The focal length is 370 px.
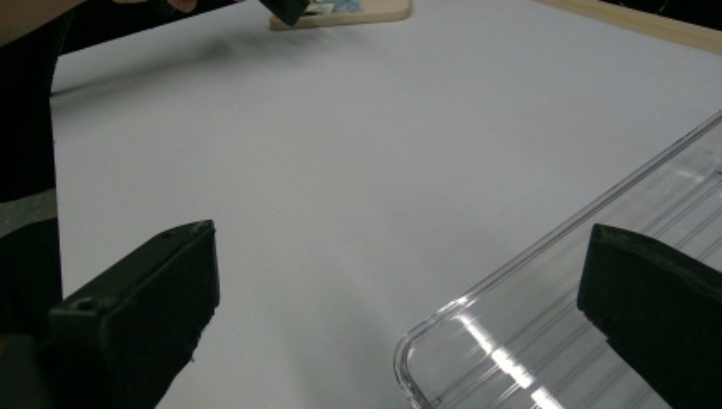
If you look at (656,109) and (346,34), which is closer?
(656,109)

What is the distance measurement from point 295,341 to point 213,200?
126 millimetres

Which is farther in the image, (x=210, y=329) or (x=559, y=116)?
(x=559, y=116)

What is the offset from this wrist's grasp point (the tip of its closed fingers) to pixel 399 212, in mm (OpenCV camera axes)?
(15, -2, 117)

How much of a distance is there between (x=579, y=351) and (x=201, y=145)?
0.293m

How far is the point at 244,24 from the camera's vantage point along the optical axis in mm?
472

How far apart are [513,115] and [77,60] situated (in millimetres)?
533

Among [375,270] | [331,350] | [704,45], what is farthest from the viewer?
[704,45]

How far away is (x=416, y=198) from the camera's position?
0.771 feet

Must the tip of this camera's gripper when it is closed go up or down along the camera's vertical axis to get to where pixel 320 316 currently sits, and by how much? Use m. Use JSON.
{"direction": "down", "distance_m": 0.051}

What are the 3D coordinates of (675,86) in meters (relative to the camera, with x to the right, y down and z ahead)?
(0.233, -0.087, 0.272)

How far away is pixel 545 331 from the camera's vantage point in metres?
0.170

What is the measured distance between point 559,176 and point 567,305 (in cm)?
8.9

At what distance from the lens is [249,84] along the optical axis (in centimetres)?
36.4

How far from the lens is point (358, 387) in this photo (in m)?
0.165

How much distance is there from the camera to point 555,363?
0.160 metres

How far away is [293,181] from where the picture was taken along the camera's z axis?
26.2 centimetres

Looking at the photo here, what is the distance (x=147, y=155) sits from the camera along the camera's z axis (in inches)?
12.14

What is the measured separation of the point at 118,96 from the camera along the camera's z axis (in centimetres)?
38.9

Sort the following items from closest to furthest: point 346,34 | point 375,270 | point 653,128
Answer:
point 375,270 < point 653,128 < point 346,34

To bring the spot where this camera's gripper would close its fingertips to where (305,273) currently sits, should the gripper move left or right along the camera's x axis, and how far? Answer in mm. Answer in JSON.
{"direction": "left", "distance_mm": 40}

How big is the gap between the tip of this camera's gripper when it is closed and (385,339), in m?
0.088

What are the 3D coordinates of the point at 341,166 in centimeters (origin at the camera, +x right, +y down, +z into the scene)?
(-1.4, -2.7, 26.5)

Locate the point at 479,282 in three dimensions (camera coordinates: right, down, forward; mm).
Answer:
(61, 40, 191)

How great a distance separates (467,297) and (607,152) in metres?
0.143

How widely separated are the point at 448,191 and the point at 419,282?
6.7 centimetres

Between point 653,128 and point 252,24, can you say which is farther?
point 252,24
